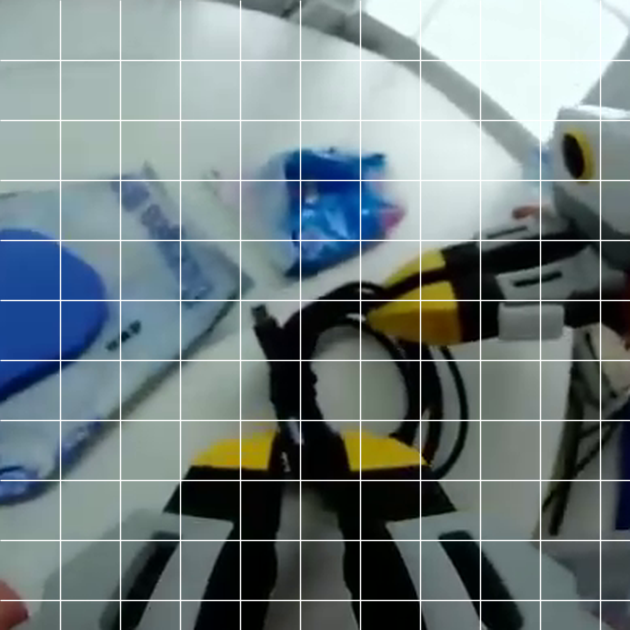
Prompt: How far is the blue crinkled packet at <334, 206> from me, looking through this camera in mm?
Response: 227

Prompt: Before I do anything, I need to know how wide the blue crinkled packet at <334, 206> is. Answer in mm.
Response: 74

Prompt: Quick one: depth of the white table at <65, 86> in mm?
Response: 207

